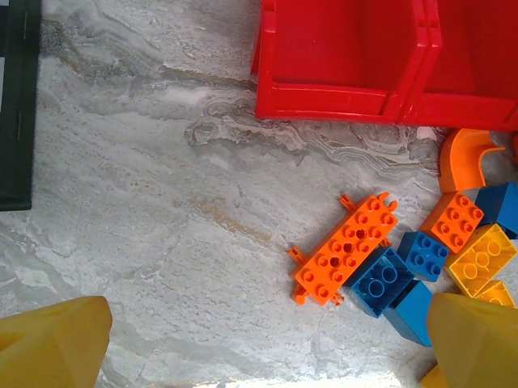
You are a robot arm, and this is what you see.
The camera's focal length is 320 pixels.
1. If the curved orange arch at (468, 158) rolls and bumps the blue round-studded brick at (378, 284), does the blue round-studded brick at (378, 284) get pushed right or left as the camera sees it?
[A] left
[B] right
A
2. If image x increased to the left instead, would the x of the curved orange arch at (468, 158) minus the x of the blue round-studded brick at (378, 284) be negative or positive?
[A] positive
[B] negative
B
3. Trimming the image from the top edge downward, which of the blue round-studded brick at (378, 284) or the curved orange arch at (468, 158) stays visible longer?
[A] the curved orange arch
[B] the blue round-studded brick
B
